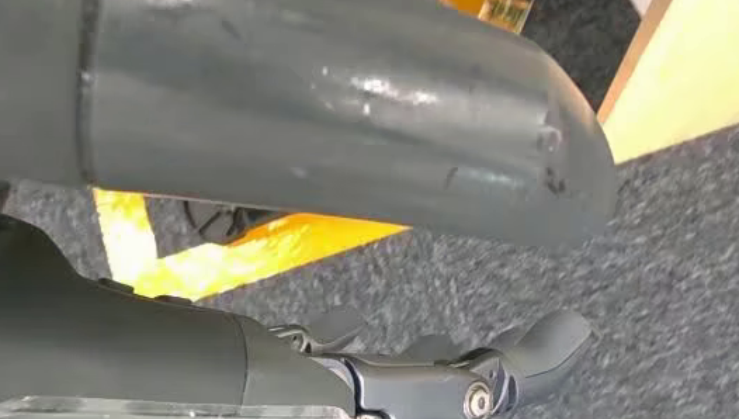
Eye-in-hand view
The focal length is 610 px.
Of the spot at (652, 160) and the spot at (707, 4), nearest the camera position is the spot at (707, 4).
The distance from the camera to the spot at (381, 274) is 720 millimetres.
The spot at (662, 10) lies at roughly 335 millimetres from the camera.
